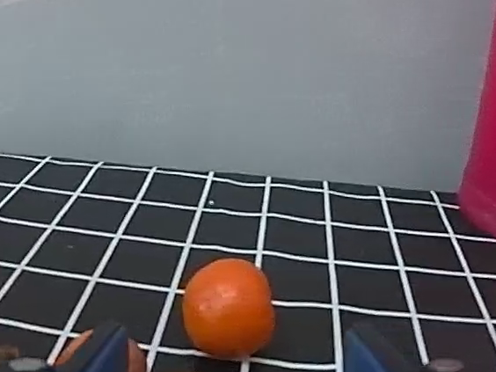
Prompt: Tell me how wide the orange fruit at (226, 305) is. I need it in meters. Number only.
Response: 0.037

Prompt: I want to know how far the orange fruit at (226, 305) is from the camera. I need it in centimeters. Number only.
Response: 25.6

